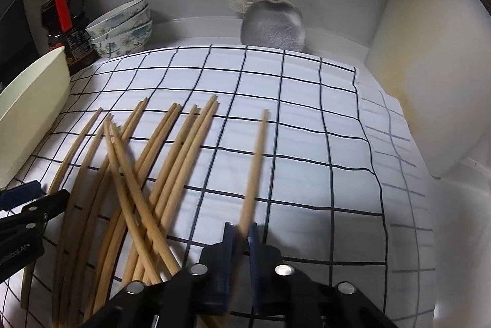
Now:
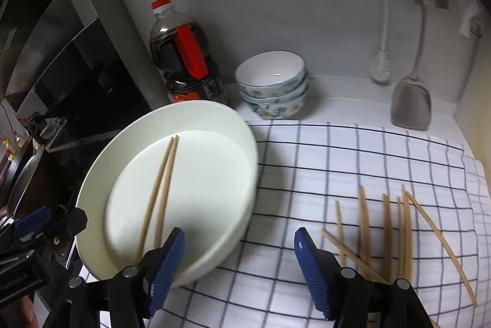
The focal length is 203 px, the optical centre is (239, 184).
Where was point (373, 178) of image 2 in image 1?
[173, 91]
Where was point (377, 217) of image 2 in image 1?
[149, 128]
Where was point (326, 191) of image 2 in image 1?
[112, 107]
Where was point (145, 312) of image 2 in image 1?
on the gripper
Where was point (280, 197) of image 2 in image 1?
[74, 117]
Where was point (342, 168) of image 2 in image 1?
[142, 85]
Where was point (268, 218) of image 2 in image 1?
[57, 135]
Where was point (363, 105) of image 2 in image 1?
[221, 40]
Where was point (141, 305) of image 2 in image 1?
on the gripper
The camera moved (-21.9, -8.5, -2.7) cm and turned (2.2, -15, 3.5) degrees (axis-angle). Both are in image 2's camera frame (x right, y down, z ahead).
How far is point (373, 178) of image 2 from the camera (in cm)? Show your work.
In image 1: (173, 91)
Lens distortion: too large to triangulate
Depth by eye ≈ 24.7 cm
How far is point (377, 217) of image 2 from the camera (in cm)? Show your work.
In image 1: (149, 128)
Lens distortion: too large to triangulate
Depth by eye ≈ 21.9 cm
